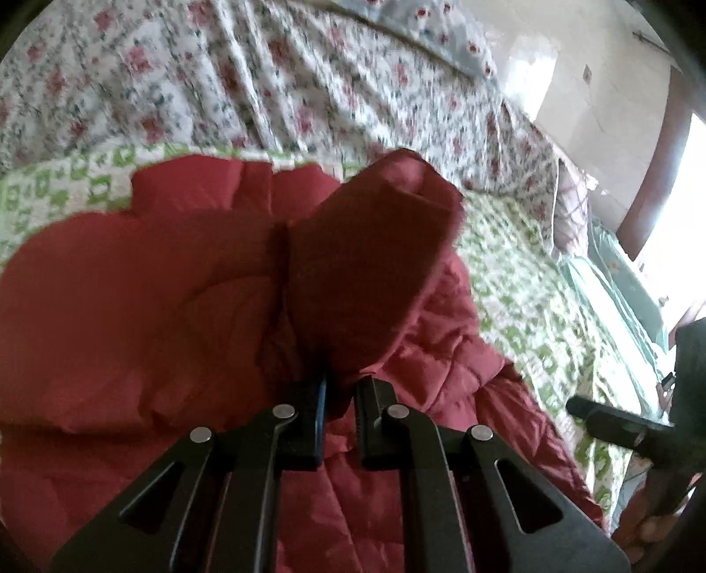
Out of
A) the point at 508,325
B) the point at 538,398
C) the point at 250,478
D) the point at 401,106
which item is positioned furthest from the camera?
the point at 401,106

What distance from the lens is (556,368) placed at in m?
0.272

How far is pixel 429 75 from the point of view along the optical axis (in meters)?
0.402

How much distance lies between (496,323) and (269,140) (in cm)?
42.0

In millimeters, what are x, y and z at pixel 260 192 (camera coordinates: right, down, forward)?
(-84, -101, 266)

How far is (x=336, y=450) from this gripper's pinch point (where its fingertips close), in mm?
63

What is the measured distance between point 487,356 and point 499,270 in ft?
0.855

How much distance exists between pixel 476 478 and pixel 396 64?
563 mm

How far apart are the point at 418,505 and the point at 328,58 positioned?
0.490 metres

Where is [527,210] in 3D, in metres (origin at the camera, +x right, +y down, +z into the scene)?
(0.543, -0.227, 0.630)

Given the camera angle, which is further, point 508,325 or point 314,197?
point 508,325

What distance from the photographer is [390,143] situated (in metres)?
0.442

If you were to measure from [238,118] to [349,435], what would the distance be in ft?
1.349

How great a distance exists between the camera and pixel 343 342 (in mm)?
95

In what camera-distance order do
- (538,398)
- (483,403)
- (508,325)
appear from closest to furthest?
(483,403) → (538,398) → (508,325)

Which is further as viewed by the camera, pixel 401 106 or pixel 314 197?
pixel 401 106

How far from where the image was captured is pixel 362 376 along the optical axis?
0.319 feet

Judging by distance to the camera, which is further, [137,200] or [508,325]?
[508,325]

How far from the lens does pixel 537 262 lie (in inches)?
19.89

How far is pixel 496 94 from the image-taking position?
486 mm

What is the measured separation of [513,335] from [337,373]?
1.013 ft

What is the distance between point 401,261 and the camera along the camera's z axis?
7.9cm

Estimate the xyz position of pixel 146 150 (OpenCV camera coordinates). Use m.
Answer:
(-0.272, -0.194, 0.274)

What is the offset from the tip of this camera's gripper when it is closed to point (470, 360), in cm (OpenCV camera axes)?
(10.9, 2.6, 7.2)

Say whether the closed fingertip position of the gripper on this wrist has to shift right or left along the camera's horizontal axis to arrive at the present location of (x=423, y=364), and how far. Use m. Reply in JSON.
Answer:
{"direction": "right", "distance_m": 0.062}

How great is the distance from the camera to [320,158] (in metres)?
0.418

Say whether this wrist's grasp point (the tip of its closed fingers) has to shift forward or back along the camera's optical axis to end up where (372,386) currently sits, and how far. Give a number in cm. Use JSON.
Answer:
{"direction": "back", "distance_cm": 4.2}
